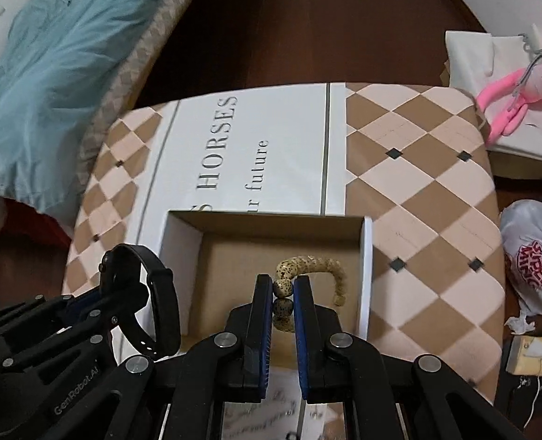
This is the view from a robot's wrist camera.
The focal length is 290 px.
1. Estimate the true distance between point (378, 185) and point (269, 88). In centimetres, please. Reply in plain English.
About 20.1 cm.
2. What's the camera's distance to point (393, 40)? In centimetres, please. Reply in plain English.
Depth: 90.7 cm.
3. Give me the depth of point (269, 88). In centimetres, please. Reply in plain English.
Point (269, 88) sits about 36.4 cm away.
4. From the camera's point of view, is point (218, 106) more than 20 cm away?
Yes.
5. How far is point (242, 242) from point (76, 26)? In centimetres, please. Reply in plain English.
Somewhere around 69.7 cm.
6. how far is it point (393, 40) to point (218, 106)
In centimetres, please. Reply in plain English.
Straight line: 94.9 cm.
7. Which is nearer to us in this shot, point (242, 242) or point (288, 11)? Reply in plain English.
Point (242, 242) is in front.
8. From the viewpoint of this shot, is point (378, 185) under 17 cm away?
No.
